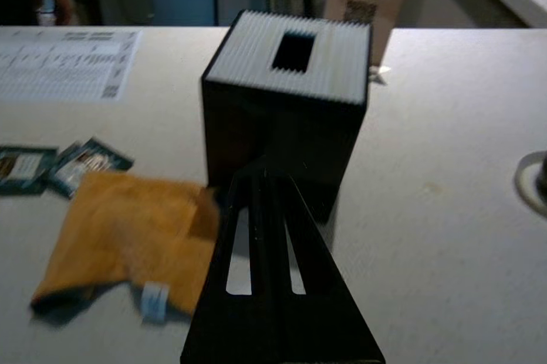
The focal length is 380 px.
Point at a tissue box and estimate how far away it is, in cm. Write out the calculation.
Position in the image: (268, 89)
Edges: (203, 107), (360, 124)
Apparent size = sqrt((360 - 203)^2 + (124 - 107)^2) = 158 px
True size ≈ 12.6 cm
Depth = focal length * true size / apparent size = 380 * 12.6 / 158 = 30.3 cm
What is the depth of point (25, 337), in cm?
30.2
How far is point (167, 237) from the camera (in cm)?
36.7
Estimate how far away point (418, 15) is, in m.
1.305
